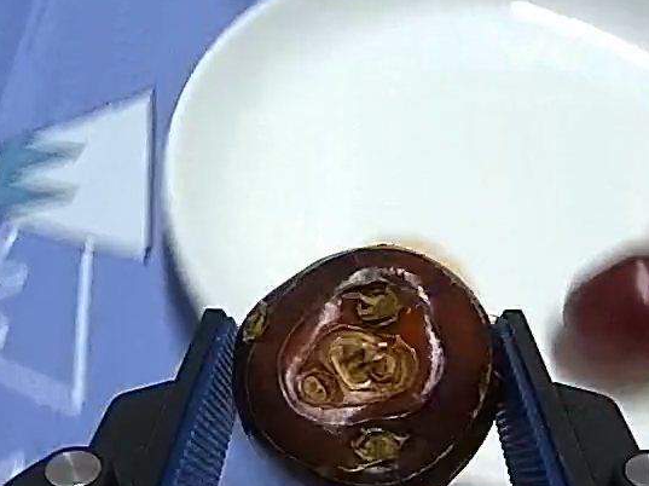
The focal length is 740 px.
<question>width of the dark mangosteen less than 2.2 centimeters? Reply YES or NO.</question>
<answer>NO</answer>
<question>If the robot picked up the dark mangosteen, would it need to carry it left or right to reach the shiny white glazed plate at [485, 91]?</question>
<answer>right</answer>
<question>Answer farther or closer: relative to the camera, which way must the shiny white glazed plate at [485, 91] move to reach the dark mangosteen?</question>
<answer>closer</answer>
